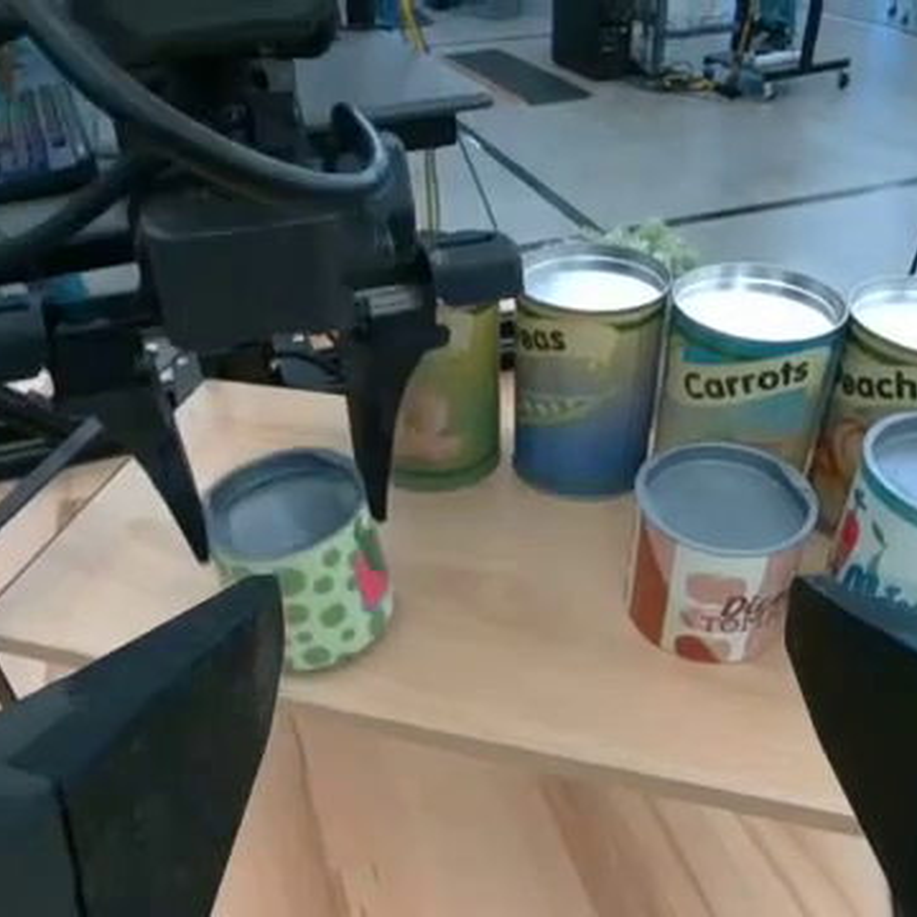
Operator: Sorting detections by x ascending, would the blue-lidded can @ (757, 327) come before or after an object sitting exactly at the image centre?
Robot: after
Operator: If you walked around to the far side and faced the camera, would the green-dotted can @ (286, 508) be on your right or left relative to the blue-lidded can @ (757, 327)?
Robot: right
